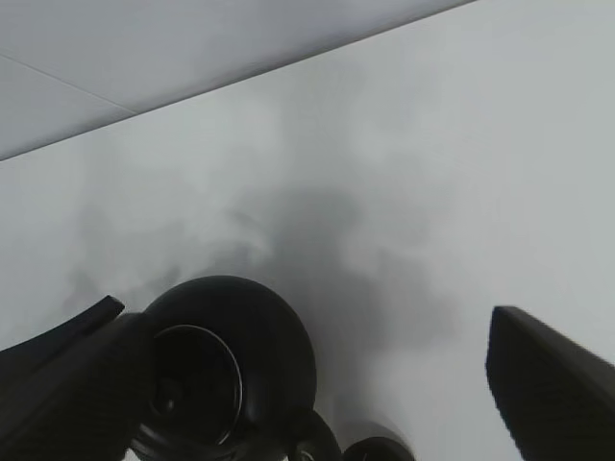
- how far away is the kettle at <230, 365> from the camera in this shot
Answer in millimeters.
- 221 mm.
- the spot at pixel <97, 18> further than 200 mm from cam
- Yes.
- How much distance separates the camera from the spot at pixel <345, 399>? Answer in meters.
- 0.341 m.
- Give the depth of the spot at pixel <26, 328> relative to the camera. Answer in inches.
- 19.8 in.
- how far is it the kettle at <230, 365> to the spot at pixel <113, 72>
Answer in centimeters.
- 33.4 cm.
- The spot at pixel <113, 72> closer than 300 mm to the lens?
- No.
